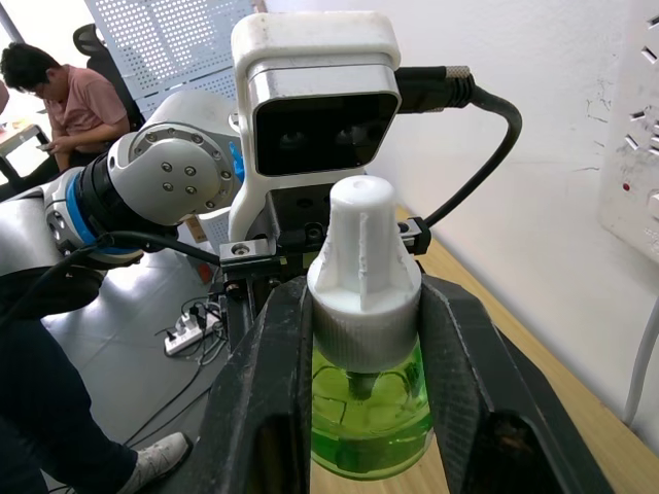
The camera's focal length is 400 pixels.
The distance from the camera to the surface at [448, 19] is 37.8 centimetres.
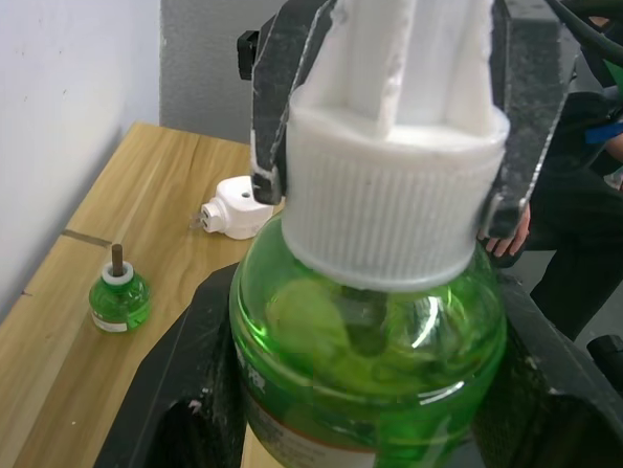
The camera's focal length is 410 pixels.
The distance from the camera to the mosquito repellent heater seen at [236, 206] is 38.6 centimetres.
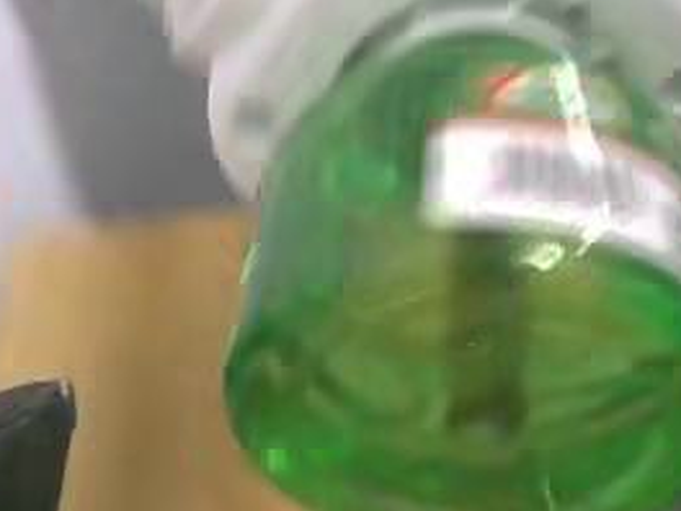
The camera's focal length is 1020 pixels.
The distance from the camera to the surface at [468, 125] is 9.2 centimetres.
